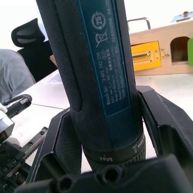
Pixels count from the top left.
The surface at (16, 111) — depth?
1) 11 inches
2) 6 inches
2

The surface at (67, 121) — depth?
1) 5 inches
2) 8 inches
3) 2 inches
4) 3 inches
4

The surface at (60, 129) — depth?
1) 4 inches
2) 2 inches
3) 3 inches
3

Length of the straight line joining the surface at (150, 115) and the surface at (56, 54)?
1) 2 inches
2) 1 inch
1

